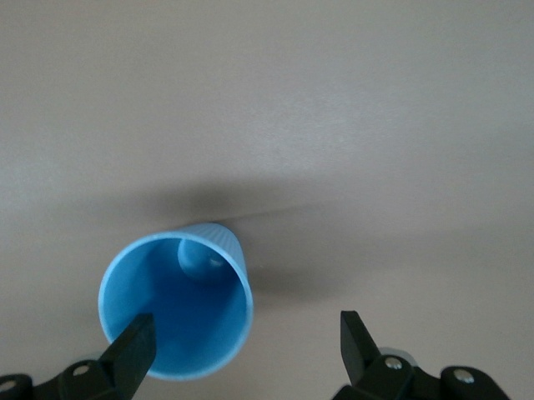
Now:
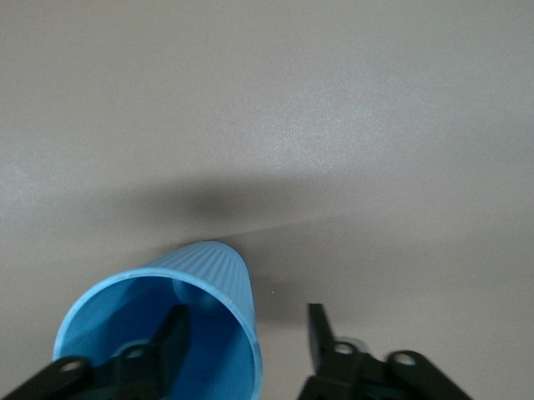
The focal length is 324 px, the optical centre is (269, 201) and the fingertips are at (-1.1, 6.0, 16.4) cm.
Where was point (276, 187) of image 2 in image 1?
[267, 179]
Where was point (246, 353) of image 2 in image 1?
[240, 309]
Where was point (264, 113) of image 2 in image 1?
[257, 118]
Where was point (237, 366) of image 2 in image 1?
[233, 314]
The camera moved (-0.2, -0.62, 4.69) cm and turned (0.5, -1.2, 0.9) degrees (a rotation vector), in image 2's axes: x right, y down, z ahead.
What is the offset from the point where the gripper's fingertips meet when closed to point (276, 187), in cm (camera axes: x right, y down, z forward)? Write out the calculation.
Match in image 1: (267, 179)
Lens distortion: small
Without the rotation = (267, 179) rotated by (-0.5, 1.2, -0.9) degrees = (273, 182)
Shift in y = 182 - 187 = -5 px, too small to triangulate
Depth ≈ 22.6 cm
Right of the camera = (x - centre x) * depth / focal length = (276 - 269) * 22.6 / 324 = 0.5 cm
Down from the camera = (y - centre y) * depth / focal length = (187 - 201) * 22.6 / 324 = -1.0 cm
Offset = (right, down, depth) - fingertips = (0.5, -1.0, 22.6) - (-1.1, 6.0, 16.4) = (1.6, -7.0, 6.2) cm
If I closed now, would that point be between the fingertips? no
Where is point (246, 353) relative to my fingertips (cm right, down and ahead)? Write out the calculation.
Match in image 1: (240, 309)
Lens distortion: small
Without the rotation = (240, 309) rotated by (-0.5, 1.2, -0.9) degrees = (248, 312)
Shift in y = 312 - 353 = -41 px
Pixels from centre = 312 - 201 = 111 px
Depth = (focal length * move down - pixels from centre * move ahead) / shift = (324 * (-0.62) - 111 * 4.69) / (-41) = (-200.88 - 520.59) / (-41) = -721.47 / (-41) = 17.6 cm
Right of the camera ≈ -1.2 cm
Down from the camera ≈ 8.4 cm
Offset = (right, down, depth) - fingertips = (-1.2, 8.4, 17.6) - (-1.1, 6.0, 16.4) = (-0.1, 2.4, 1.2) cm
If I closed now, would that point be between the fingertips? no
